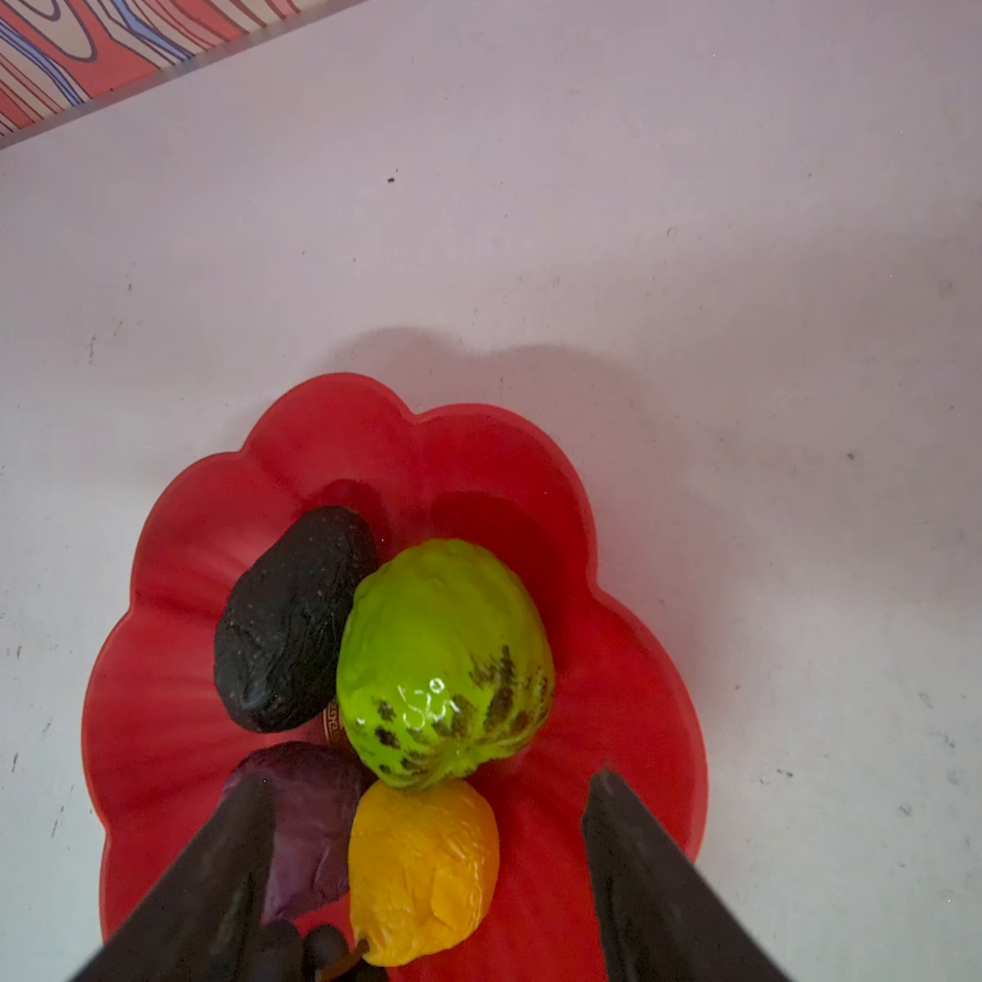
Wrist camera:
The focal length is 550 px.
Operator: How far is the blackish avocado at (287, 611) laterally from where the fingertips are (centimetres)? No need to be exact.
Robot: 5 left
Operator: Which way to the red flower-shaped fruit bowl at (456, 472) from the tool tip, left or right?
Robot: right
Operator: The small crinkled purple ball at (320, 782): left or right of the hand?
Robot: left
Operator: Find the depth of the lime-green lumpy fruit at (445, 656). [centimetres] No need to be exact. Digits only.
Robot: 16
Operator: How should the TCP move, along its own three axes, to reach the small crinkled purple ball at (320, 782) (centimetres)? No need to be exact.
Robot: 4 left, 10 down, 8 forward
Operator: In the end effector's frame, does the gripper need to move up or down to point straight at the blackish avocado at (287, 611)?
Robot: down
